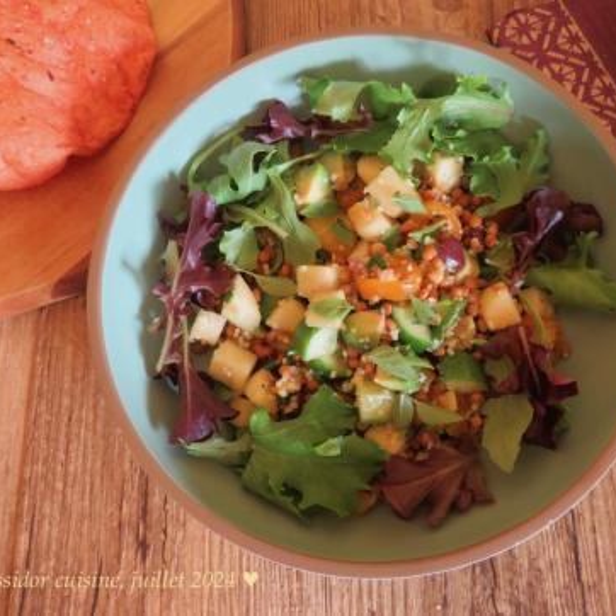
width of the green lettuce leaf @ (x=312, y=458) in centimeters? approx. 5 cm
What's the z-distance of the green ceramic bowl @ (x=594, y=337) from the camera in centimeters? approx. 49 cm
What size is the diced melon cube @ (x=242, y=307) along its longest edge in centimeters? approx. 2 cm
